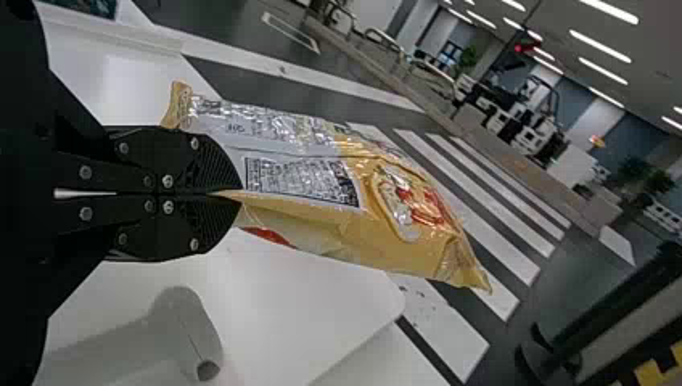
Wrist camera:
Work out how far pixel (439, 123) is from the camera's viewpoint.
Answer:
251.1 in
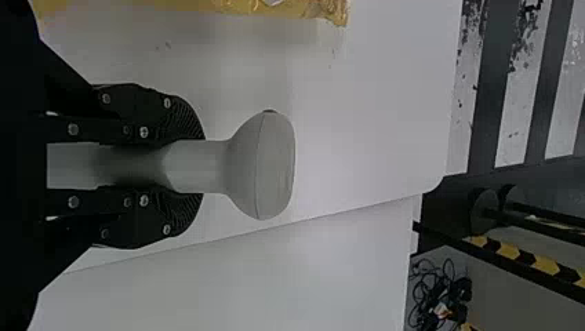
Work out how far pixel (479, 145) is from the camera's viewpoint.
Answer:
73.1 in
